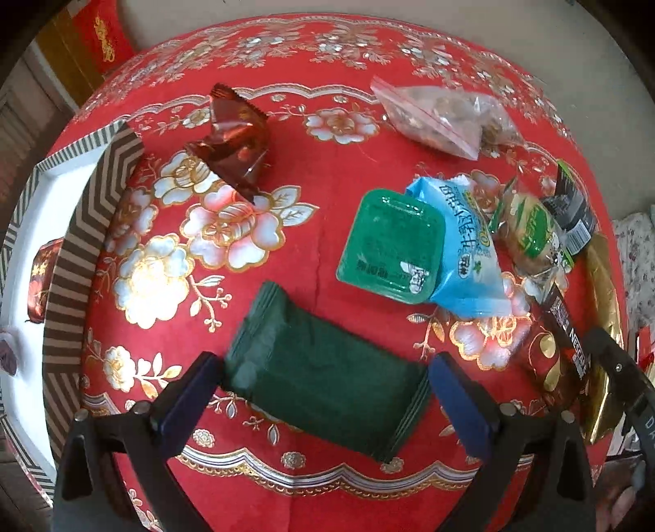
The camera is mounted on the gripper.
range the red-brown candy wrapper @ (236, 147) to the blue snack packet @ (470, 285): 13.1 centimetres
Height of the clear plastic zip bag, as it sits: 3.7 centimetres
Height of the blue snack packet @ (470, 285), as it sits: 2.6 centimetres
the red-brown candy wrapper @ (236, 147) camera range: 11.0 centimetres
